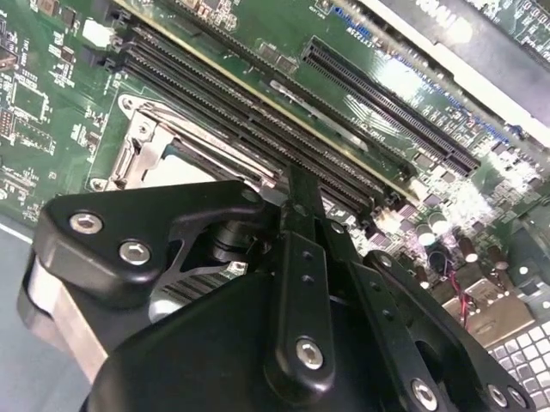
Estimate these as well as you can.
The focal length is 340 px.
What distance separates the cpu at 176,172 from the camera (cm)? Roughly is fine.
About 17 cm
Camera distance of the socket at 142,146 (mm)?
About 173 mm
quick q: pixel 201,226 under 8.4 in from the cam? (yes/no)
Yes
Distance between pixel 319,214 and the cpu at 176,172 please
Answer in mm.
About 80 mm
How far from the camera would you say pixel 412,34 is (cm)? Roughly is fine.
About 7 cm
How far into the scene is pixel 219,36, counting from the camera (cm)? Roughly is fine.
About 14 cm
